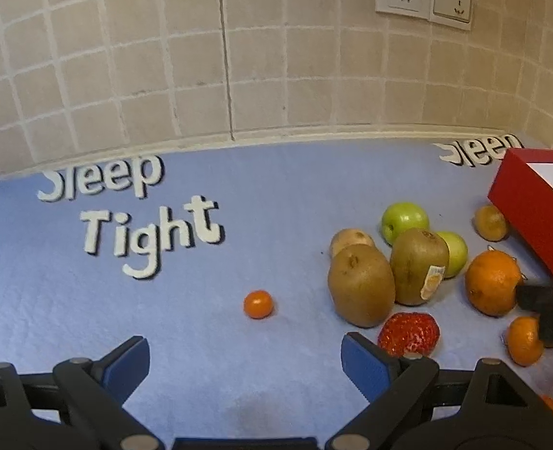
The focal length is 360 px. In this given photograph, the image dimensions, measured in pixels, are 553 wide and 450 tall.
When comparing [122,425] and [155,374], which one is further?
[155,374]

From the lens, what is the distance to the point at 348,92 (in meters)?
0.486

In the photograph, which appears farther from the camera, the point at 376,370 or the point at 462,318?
the point at 462,318

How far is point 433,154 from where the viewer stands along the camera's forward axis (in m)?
0.499

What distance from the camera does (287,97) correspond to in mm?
476

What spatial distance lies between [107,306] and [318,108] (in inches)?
14.90

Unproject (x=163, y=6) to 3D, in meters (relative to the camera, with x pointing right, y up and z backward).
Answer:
(-0.129, 0.272, -0.369)

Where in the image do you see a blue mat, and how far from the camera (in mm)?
(195,340), 255 mm

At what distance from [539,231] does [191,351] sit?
1.152ft

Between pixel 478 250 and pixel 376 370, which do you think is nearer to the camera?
pixel 376 370

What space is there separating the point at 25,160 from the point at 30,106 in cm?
8.6

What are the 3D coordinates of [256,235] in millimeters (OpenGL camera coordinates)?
(-20, -11, -357)

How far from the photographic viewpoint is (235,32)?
1.341 ft

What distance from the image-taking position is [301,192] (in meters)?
0.417

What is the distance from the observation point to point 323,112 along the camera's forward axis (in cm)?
49.9

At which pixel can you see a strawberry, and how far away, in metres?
[409,333], 0.230 metres

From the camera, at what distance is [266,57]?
43.7cm

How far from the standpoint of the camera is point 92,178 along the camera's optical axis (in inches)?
16.66

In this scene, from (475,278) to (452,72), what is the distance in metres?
0.375
